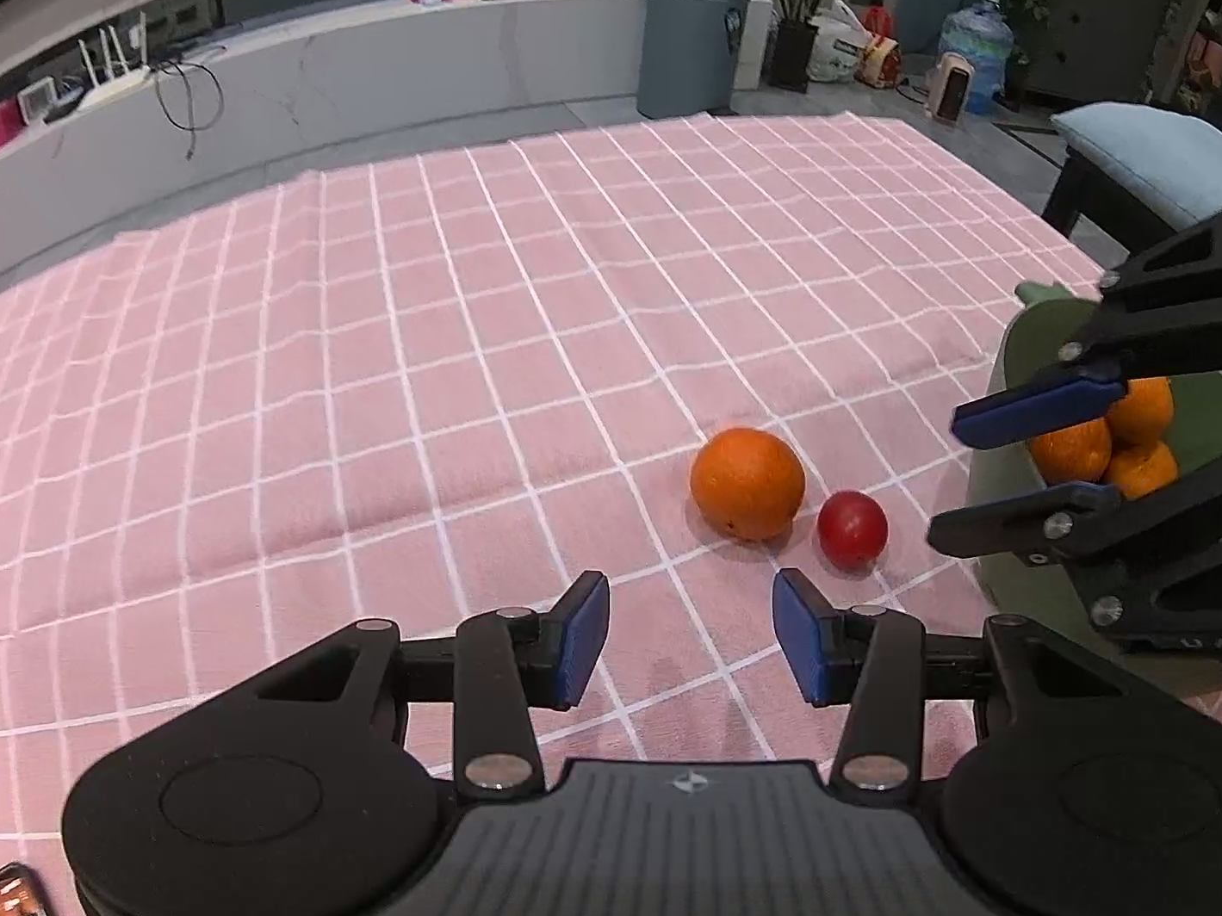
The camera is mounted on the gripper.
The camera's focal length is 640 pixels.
Of the small red fruit and the low white shelf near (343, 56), the one nearer the lens is the small red fruit.
For the small red fruit, the width is 1.2in.
Of the pink checked tablecloth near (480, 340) and the light blue cushion, the camera is farther from the light blue cushion.
